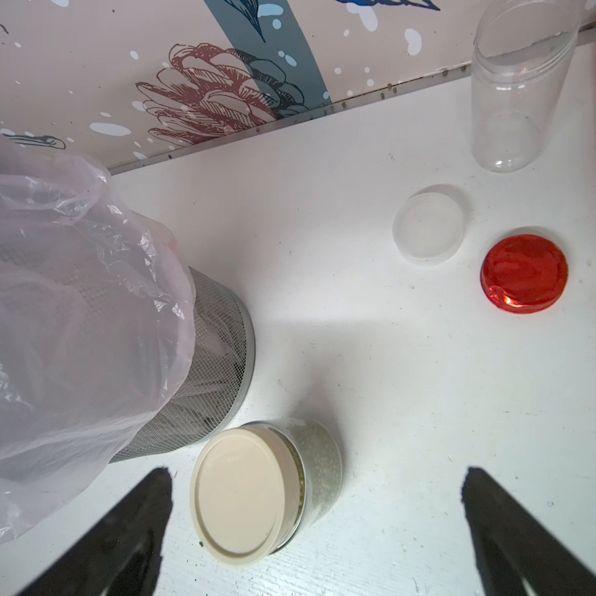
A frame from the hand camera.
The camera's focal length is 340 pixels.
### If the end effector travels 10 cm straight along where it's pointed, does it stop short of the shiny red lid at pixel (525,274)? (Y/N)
Y.

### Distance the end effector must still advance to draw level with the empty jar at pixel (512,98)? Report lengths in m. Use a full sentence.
Only counting the approach direction, the empty jar at pixel (512,98) is forward of the fingertip plane by 0.211 m.

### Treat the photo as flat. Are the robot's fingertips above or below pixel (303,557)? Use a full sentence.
The robot's fingertips appear above pixel (303,557) in the photo.

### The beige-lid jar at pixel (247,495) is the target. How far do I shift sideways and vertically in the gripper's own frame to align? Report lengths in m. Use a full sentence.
The alignment correction needed for the beige-lid jar at pixel (247,495) in gripper coordinates is 0.046 m to the left and 0.127 m down.

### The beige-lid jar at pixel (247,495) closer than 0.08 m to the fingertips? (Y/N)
N.

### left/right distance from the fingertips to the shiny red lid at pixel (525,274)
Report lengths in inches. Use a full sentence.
To line the gripper up with the shiny red lid at pixel (525,274), it needs to move 6.9 in to the right.

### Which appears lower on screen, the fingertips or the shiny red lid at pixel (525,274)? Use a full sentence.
In the 2D image, the fingertips appear lower than the shiny red lid at pixel (525,274).

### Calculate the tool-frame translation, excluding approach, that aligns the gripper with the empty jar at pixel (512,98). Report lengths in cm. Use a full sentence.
The sideways and vertical offset from the gripper's axis to the empty jar at pixel (512,98) is 14.0 cm to the right and 9.8 cm up.

